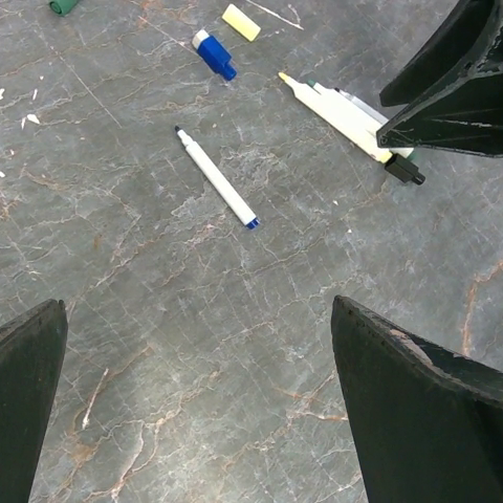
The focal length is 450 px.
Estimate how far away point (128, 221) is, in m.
0.28
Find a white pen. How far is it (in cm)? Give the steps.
Position in the image: (217, 178)
Edges: (175, 127), (255, 226)
Span in the image = sqrt((255 - 175)^2 + (226 - 127)^2) = 127 px
True span ≈ 8.7 cm
Distance from the camera = focal length * true span / span in the image = 450 * 8.7 / 127 = 30.8 cm
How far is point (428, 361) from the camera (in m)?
0.09
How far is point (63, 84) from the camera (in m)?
0.29
